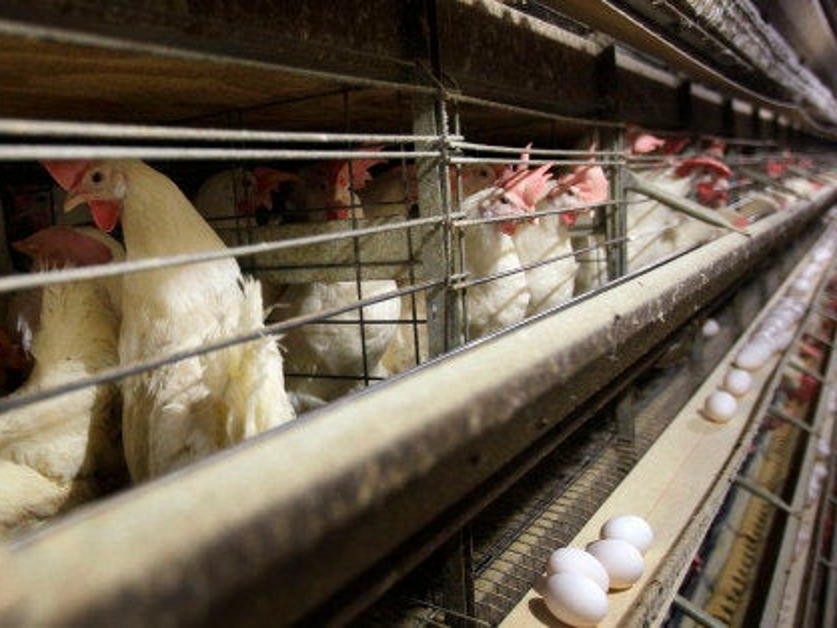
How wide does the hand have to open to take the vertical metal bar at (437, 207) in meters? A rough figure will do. ~0.04 m
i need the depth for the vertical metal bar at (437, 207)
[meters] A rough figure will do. ~1.15 m
